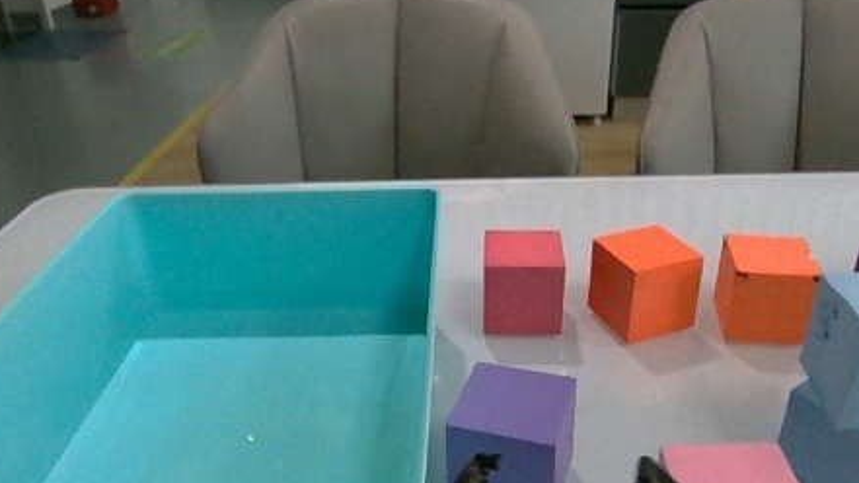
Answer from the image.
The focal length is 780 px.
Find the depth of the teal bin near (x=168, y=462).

About 46.9 centimetres.

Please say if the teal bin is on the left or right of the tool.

Left.

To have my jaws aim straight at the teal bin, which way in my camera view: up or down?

Down.

